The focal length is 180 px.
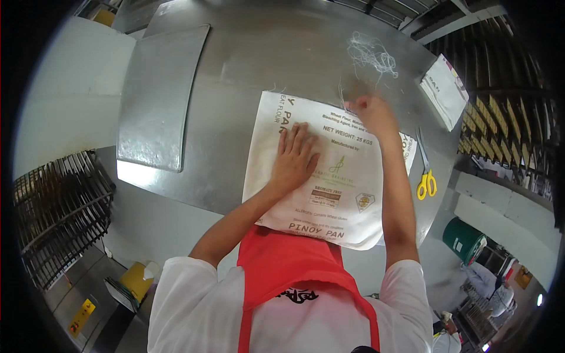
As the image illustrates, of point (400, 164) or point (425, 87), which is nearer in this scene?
point (400, 164)

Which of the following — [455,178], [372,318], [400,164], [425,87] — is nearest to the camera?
[372,318]

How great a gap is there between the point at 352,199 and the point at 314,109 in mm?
261

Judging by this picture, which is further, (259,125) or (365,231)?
(365,231)

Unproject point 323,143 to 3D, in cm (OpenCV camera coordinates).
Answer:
(7.8, -10.8, 43.4)

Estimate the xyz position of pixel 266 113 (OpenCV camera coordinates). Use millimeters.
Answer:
(-61, -175, 406)

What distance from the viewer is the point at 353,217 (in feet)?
1.645

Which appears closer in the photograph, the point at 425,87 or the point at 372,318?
the point at 372,318

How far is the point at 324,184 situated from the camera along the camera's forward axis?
1.534ft

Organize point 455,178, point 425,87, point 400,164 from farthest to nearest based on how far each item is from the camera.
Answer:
1. point 455,178
2. point 425,87
3. point 400,164

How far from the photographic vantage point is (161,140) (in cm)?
42.0

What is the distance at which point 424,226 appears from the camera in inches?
21.66

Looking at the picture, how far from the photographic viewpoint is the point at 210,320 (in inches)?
6.35

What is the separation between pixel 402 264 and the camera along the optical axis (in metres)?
0.268

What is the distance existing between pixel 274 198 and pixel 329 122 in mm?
228

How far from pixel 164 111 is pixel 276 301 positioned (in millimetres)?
538

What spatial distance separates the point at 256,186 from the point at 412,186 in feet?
1.526

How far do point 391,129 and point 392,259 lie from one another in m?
0.264

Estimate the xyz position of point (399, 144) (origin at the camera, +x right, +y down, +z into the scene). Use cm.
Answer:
(20.5, -8.0, 29.4)

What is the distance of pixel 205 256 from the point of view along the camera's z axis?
1.023 feet

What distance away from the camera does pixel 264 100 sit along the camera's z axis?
0.395 m

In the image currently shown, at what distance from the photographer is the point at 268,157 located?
1.452 feet

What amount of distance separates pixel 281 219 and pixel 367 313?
0.340 meters
